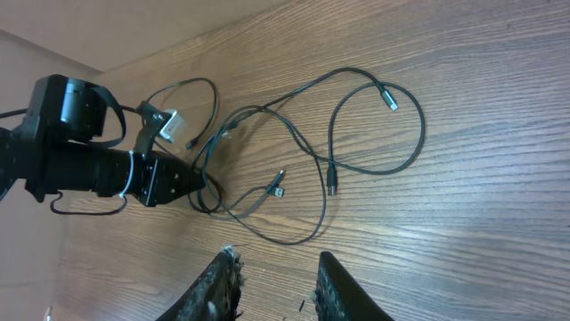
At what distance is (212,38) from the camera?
0.61 m

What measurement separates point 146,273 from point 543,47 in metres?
0.73

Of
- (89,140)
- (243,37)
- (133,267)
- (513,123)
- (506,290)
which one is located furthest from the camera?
(133,267)

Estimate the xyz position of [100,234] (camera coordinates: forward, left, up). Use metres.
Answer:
(0.721, 0.458, -0.191)

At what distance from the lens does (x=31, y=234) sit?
77.0cm

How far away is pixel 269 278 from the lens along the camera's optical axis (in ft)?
1.43

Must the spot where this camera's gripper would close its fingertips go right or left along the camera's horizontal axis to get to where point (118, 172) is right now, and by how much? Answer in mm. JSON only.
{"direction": "left", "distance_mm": 201}

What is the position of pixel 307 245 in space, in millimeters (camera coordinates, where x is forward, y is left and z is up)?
(413, -36, -124)

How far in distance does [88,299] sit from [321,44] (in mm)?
789

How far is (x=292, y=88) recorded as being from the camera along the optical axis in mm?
476

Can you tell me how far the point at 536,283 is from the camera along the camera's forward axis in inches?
10.90

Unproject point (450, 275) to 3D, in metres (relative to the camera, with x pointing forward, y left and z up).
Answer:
(0.315, -0.184, -0.129)

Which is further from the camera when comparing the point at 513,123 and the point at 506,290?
the point at 513,123

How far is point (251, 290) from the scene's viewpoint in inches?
17.73

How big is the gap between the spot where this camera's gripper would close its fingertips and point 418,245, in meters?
0.30

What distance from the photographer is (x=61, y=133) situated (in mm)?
310

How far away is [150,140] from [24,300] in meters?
0.74

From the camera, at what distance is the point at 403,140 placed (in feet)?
1.21

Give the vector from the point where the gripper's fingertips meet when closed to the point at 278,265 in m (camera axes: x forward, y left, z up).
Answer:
(0.339, 0.006, -0.125)

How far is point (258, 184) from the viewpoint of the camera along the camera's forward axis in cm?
47.9

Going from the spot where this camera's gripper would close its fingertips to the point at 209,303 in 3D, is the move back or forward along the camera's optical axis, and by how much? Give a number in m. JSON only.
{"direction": "back", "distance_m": 0.033}

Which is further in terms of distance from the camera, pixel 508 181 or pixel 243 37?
pixel 243 37

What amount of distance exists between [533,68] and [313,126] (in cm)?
26.3

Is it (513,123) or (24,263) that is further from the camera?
(24,263)

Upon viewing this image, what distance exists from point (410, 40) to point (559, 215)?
0.26 m

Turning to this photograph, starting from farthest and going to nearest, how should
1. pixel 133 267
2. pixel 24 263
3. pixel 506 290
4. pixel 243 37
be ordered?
pixel 24 263, pixel 133 267, pixel 243 37, pixel 506 290

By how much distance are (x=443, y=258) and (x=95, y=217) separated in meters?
0.80
